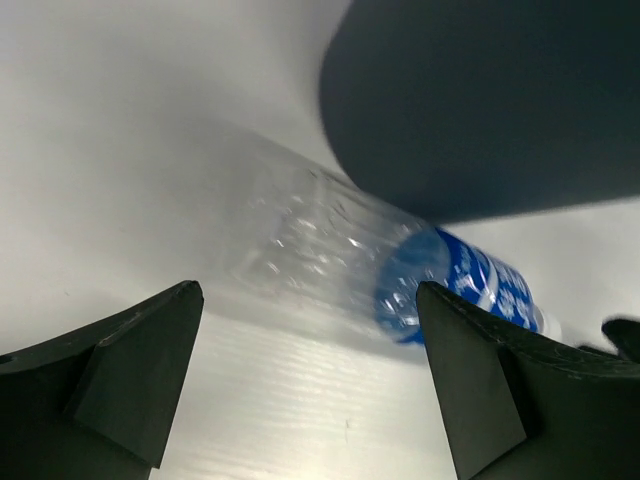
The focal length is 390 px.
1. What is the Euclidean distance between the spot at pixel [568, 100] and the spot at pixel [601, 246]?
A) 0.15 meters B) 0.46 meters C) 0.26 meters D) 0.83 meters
C)
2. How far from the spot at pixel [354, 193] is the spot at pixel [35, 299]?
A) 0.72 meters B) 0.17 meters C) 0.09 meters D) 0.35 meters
B)
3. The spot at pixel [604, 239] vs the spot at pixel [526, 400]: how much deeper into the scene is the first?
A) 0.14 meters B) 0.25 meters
B)
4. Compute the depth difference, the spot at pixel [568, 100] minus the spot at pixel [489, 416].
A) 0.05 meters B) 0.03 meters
B)
